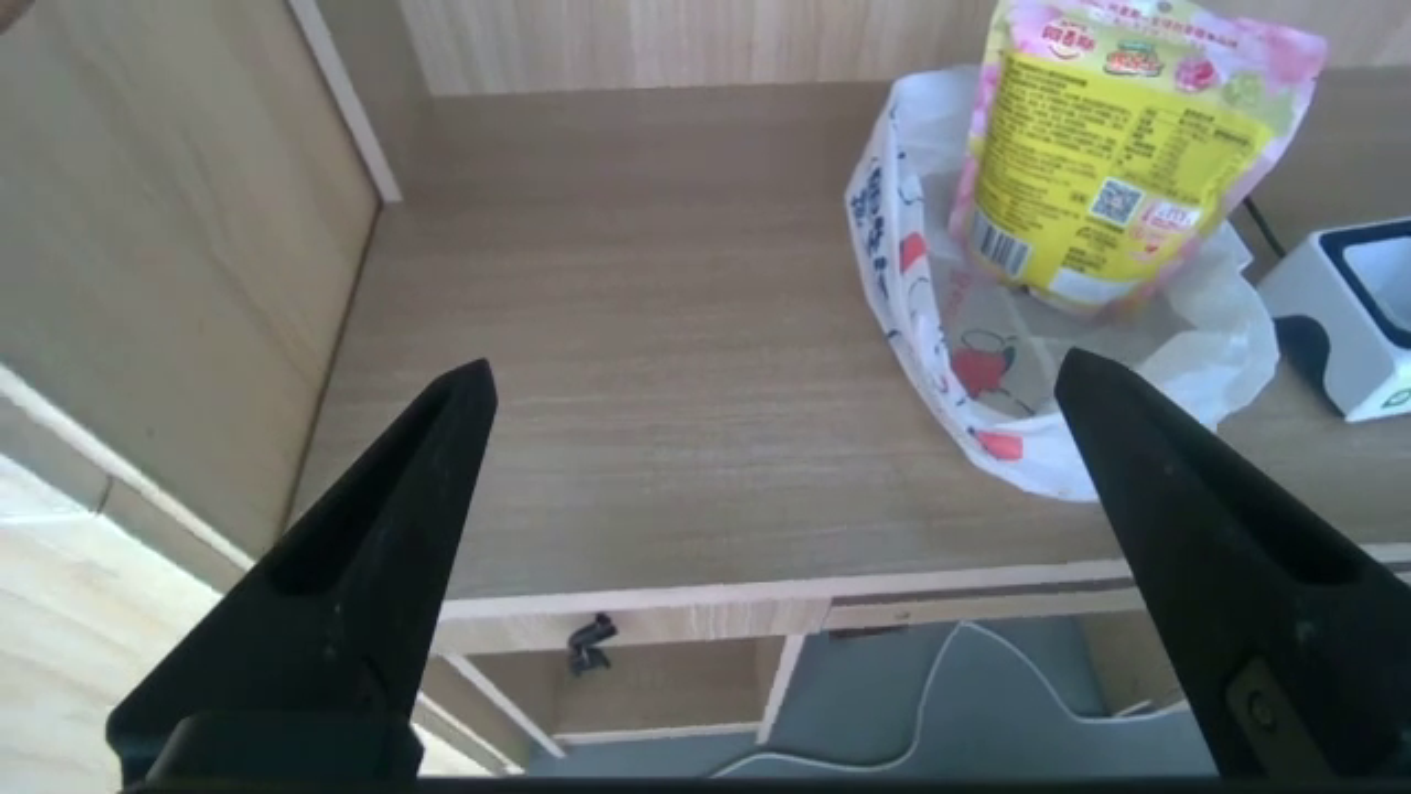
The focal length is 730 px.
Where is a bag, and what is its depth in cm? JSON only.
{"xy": [982, 340], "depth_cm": 47.9}
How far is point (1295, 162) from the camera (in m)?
0.616
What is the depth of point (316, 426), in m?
0.439
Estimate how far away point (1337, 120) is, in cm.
65.3
